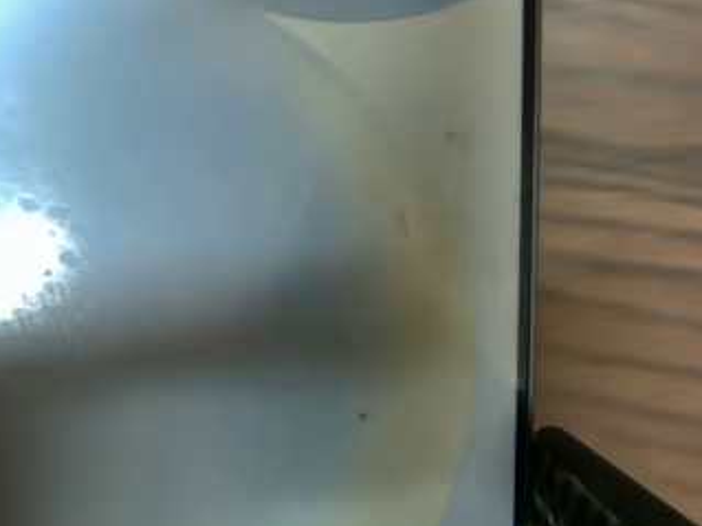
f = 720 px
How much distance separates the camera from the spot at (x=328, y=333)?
8.9 cm
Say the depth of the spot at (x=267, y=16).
8.1 cm
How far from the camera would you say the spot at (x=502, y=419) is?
9.6 cm
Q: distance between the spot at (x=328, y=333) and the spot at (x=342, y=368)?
0.5 cm
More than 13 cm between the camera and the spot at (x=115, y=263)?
no
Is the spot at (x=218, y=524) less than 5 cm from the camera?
no
